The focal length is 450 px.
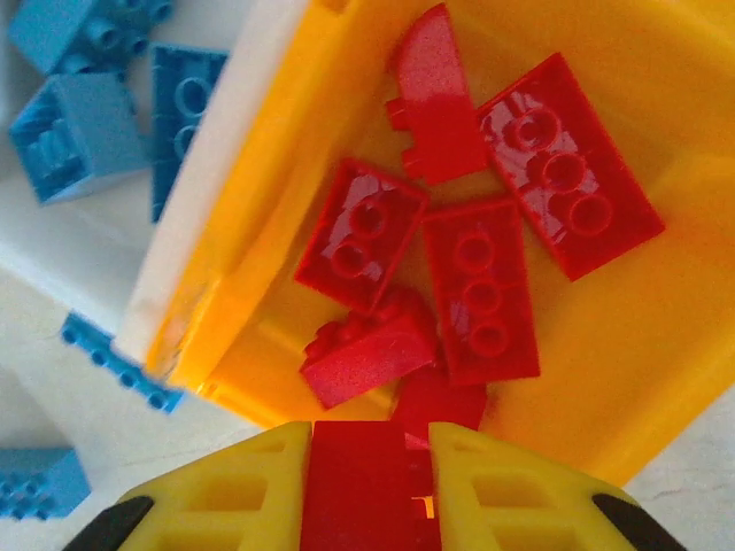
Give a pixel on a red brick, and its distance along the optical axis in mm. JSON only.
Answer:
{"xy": [369, 494], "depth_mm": 69}

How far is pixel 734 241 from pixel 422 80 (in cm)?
9.2

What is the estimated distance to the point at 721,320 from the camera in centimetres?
10.4

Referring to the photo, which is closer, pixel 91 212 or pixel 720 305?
pixel 720 305

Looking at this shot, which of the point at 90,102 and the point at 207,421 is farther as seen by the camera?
the point at 207,421

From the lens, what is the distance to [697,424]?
181 mm

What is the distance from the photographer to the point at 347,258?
162 millimetres

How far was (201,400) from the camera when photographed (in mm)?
224

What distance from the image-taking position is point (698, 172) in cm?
13.8

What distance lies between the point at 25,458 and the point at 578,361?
285mm

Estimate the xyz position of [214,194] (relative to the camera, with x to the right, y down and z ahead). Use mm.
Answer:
(-35, -19, 105)

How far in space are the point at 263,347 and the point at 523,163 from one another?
12.1 cm

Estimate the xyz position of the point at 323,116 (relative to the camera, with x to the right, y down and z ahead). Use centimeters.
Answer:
(-1.0, -4.1, 11.4)

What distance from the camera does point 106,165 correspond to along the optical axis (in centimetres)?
14.5

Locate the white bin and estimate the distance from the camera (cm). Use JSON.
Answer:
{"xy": [192, 204], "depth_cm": 10.7}

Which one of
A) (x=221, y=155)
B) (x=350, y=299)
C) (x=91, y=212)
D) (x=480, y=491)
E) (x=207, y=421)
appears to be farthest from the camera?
(x=207, y=421)

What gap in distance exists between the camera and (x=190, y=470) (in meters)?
0.070

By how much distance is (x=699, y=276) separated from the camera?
116 millimetres

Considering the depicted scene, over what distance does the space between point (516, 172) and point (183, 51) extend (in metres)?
0.119

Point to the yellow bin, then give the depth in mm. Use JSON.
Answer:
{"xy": [642, 379], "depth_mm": 117}
